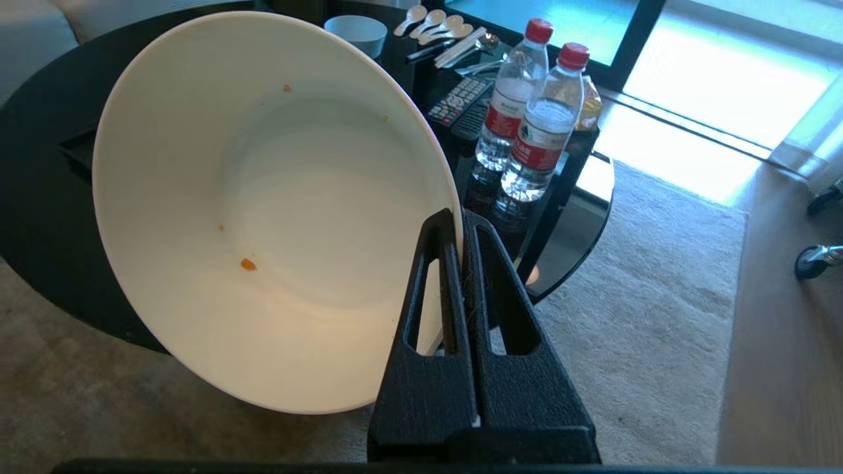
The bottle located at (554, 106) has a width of 6.2 cm.
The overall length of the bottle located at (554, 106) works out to 22.8 cm.
